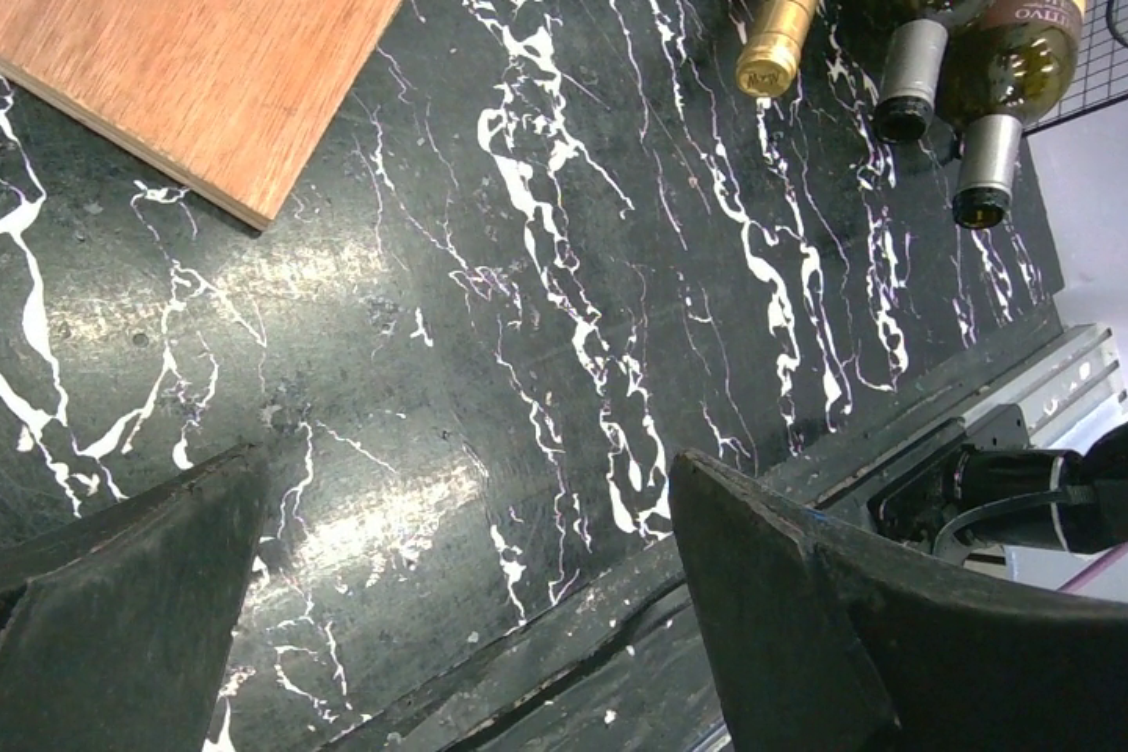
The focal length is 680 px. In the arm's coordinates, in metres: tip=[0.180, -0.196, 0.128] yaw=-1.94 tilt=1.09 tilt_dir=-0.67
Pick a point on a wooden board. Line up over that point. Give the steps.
Wooden board: at (185, 79)
Spot straight below the gripper: (313, 467)
Error right in the image: about -0.054 m
Error up in the image: about 0.128 m
Image right, in the arm's axes = (cos(yaw), sin(yaw)) = (cos(-1.94), sin(-1.94)) = (-0.361, -0.933)
Image up, in the arm's axes = (-sin(yaw), cos(yaw)) = (0.933, -0.361)
Move = error right * image right + error up * image up = -0.054 * (-0.361, -0.933) + 0.128 * (0.933, -0.361) = (0.139, 0.004) m
Goal = tip + move = (0.180, -0.196) + (0.139, 0.004) = (0.319, -0.192) m
Distance to move = sqrt(0.139^2 + 0.004^2) = 0.139 m
Already lined up (within 0.02 m)? 0.139 >= 0.02, so no
